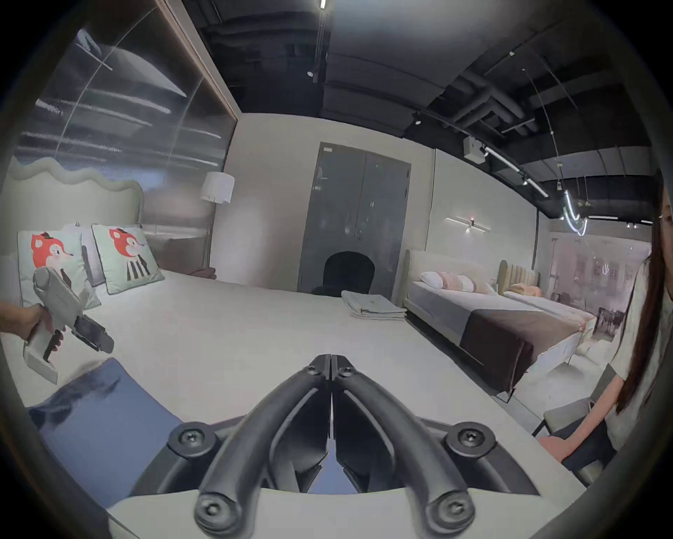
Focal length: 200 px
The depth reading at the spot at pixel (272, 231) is 8.7 feet.
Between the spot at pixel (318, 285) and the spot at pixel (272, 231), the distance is 3.3 feet.
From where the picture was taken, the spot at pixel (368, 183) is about 8.9 feet away.
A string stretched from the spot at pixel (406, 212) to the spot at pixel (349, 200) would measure 2.9 feet.
